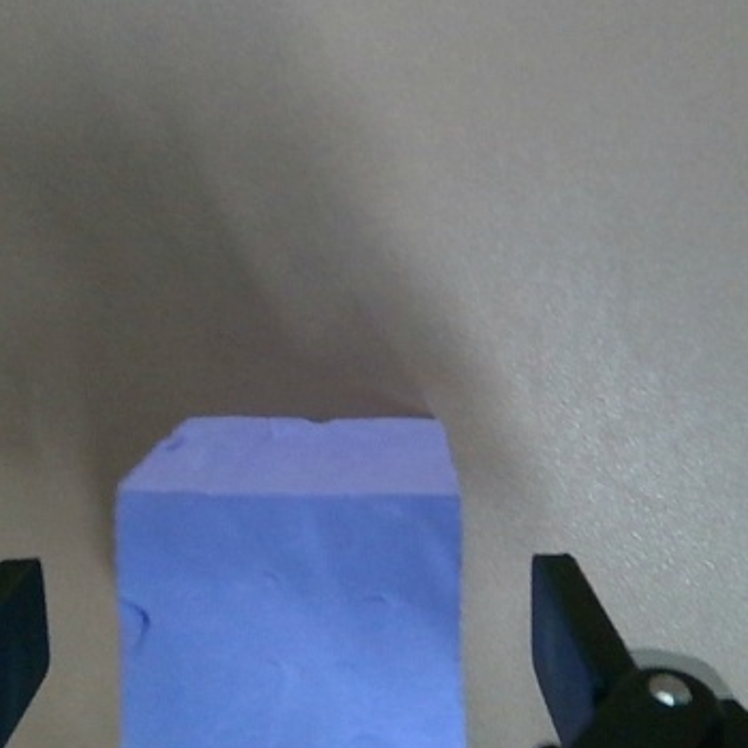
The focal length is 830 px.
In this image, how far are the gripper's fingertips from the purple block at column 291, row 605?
2.3 cm
